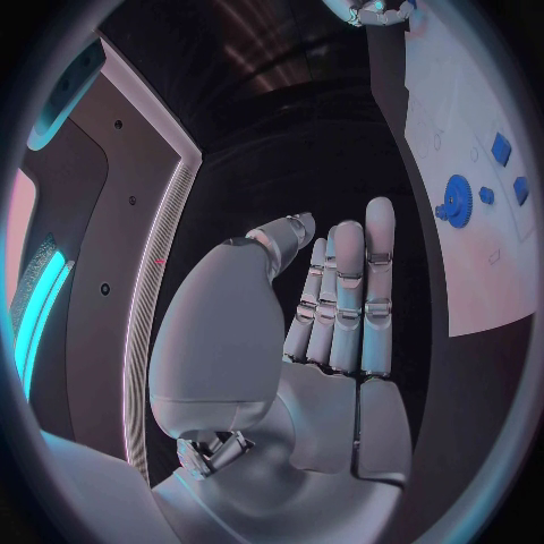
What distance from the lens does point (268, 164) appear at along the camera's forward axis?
40.88 inches

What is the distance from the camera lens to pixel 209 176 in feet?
4.573

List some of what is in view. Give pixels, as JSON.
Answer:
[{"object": "blue gear", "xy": [457, 201]}]

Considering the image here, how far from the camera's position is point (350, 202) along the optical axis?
0.704m

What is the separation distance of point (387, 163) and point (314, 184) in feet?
1.481

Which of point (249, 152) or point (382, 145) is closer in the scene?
point (382, 145)

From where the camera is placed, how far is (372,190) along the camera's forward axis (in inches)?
26.13

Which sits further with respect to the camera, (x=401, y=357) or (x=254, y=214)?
(x=254, y=214)

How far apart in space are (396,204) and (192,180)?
1967mm

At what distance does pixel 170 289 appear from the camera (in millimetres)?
1192

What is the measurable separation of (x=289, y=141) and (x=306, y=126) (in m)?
0.179

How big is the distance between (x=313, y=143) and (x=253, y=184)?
49.1 centimetres

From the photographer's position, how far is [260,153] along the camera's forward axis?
1.117m

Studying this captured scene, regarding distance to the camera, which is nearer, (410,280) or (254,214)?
(410,280)

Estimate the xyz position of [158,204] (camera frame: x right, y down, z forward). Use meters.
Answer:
(-1.191, -0.556, 1.259)

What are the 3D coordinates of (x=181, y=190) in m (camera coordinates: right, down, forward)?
(-1.042, -0.735, 1.467)

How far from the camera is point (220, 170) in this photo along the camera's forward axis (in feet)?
4.325

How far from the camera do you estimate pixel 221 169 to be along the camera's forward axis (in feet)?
4.317
